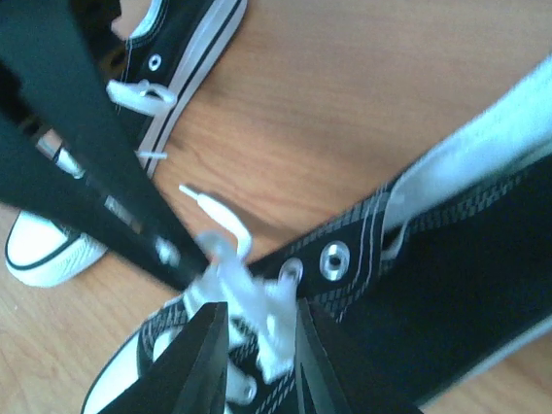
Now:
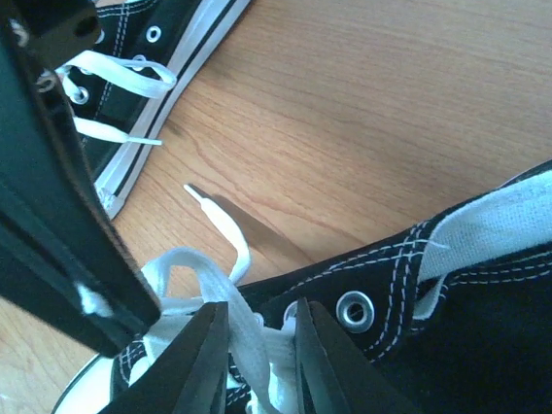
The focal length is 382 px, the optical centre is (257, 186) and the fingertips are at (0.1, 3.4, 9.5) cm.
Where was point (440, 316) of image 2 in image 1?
[404, 257]
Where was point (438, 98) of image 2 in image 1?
[400, 94]
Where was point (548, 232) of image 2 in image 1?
[477, 173]
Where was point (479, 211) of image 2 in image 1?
[425, 167]
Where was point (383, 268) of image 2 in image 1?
[355, 227]
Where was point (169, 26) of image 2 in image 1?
[167, 55]
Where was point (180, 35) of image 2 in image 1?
[177, 62]
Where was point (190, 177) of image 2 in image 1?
[195, 183]
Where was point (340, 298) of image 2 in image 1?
[322, 253]
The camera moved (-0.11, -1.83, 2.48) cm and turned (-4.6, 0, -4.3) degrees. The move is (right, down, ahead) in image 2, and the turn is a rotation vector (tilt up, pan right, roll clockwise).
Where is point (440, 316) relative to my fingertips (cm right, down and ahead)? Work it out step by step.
Same point in image 1: (404, 257)
Lens distortion: small
Corrected for the turn = (404, 257) rotated by (4.6, 0, 4.3) degrees = (398, 236)
Disparity in y = 236 - 316 = -80 px
Pixels from centre = 236 - 186 = 50 px
Depth = (focal length * move down - pixels from centre * move ahead) / disparity = (382 * (-1.83) - 50 * 2.48) / (-80) = (-699.06 - 124) / (-80) = -823.06 / (-80) = 10.3 cm
Right of the camera = (x - centre x) * depth / focal length = (440 - 257) * 10.3 / 382 = 4.9 cm
Down from the camera = (y - centre y) * depth / focal length = (316 - 186) * 10.3 / 382 = 3.5 cm
Offset = (right, down, depth) - fingertips = (4.9, 3.5, 10.3) - (0.1, 3.4, 9.5) = (4.8, 0.1, 0.8) cm
Would the fingertips close on that exact spot? maybe
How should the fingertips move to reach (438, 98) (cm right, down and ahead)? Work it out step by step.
Same point in image 1: (400, 94)
Lens distortion: small
Corrected for the turn = (400, 94) rotated by (4.6, 0, 4.3) degrees = (411, 72)
Disparity in x = 411 - 438 = -27 px
Pixels from centre = 411 - 257 = 154 px
Depth = (focal length * move right - pixels from centre * move ahead) / disparity = (382 * (-0.11) - 154 * 2.48) / (-27) = (-42.02 - 381.92) / (-27) = -423.94 / (-27) = 15.7 cm
Right of the camera = (x - centre x) * depth / focal length = (438 - 257) * 15.7 / 382 = 7.4 cm
Down from the camera = (y - centre y) * depth / focal length = (98 - 186) * 15.7 / 382 = -3.6 cm
Offset = (right, down, depth) - fingertips = (7.4, -3.6, 15.7) - (0.1, 3.4, 9.5) = (7.3, -7.0, 6.2) cm
Would the fingertips close on that exact spot? no
